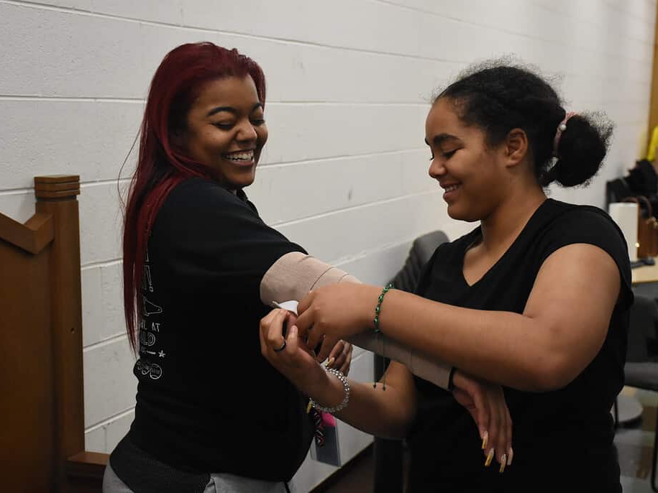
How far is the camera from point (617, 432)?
3786mm

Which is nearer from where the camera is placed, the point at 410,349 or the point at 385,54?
the point at 410,349

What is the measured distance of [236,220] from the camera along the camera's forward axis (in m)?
1.09

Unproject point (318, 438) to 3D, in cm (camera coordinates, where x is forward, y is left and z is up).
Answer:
(134, 2, -32)

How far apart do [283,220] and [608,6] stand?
5.71 metres

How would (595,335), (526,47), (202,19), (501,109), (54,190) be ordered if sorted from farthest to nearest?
1. (526,47)
2. (202,19)
3. (54,190)
4. (501,109)
5. (595,335)

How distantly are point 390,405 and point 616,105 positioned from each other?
7.48 metres

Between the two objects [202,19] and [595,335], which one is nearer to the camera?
[595,335]

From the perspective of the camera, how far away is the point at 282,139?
2.75 m

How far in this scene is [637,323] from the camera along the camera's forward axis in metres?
3.12

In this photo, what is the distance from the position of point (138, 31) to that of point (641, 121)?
8.46m

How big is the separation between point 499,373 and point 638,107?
8.99m

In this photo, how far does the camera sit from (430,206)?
4006 mm

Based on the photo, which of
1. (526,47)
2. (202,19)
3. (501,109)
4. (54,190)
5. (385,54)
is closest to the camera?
(501,109)

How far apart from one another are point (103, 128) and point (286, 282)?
1112 millimetres

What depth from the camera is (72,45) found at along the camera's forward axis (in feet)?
6.25

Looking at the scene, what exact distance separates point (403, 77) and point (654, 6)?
729cm

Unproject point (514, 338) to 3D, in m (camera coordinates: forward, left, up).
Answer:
(1.01, -0.23, -0.12)

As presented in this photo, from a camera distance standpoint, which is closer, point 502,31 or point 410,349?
point 410,349

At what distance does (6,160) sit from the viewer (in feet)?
5.79

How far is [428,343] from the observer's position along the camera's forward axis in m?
1.04

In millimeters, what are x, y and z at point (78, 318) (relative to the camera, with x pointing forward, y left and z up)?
(1760, 541, -156)

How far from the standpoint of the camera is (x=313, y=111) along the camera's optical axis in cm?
293
